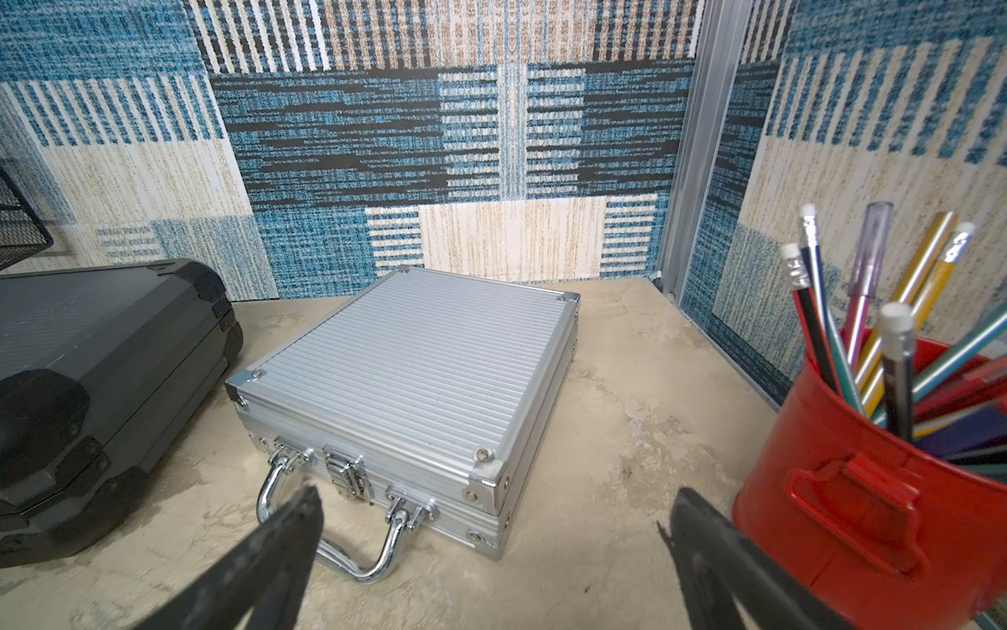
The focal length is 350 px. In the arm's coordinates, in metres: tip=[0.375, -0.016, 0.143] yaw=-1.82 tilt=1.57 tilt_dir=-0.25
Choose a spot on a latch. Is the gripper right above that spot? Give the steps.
Latch: pixel (347, 473)
Going straight down, the gripper lands: below the image
Offset right in the image ~ -0.100 m
Offset up in the image ~ 0.092 m
Image right, in the arm's axes = (cos(yaw), sin(yaw)) = (cos(-1.82), sin(-1.82)) = (-0.247, -0.969)
Image up, in the arm's axes = (-sin(yaw), cos(yaw)) = (0.969, -0.247)
Move = offset right * image right + offset up * image up = -0.100 * (-0.247, -0.969) + 0.092 * (0.969, -0.247) = (0.114, 0.074) m
Goal = tip + move = (0.375, -0.016) + (0.114, 0.074) = (0.489, 0.058) m
Distance to move = sqrt(0.114**2 + 0.074**2) = 0.136 m
Lined up (within 0.02 m)? 0.136 >= 0.02, so no
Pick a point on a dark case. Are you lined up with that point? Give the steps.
Dark case: pixel (120, 342)
Going straight down, the gripper lands: below the image
Offset right in the image ~ -0.257 m
Offset up in the image ~ 0.138 m
Image right, in the arm's axes = (cos(yaw), sin(yaw)) = (cos(-1.82), sin(-1.82)) = (-0.247, -0.969)
Image up, in the arm's axes = (-sin(yaw), cos(yaw)) = (0.969, -0.247)
Move = offset right * image right + offset up * image up = -0.257 * (-0.247, -0.969) + 0.138 * (0.969, -0.247) = (0.197, 0.215) m
Goal = tip + move = (0.375, -0.016) + (0.197, 0.215) = (0.572, 0.199) m
Distance to move = sqrt(0.197**2 + 0.215**2) = 0.292 m
Lined up (within 0.02 m)? 0.292 >= 0.02, so no
